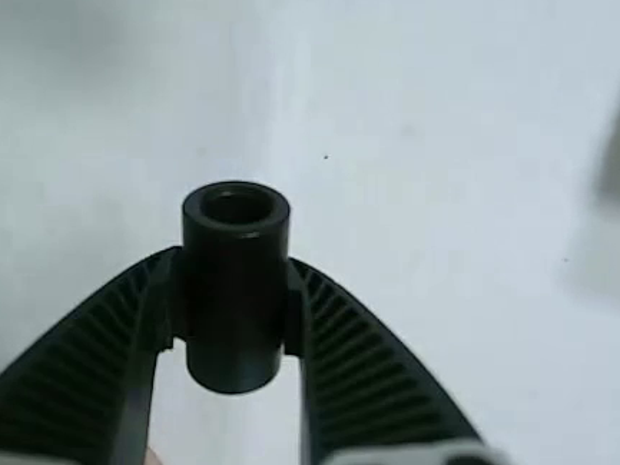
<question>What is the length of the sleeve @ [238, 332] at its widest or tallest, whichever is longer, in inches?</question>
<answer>Estimated 1.8 in.</answer>
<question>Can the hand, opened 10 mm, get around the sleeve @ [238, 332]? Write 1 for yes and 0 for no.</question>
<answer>0</answer>
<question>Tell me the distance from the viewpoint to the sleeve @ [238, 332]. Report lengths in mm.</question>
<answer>Close to 130 mm.</answer>
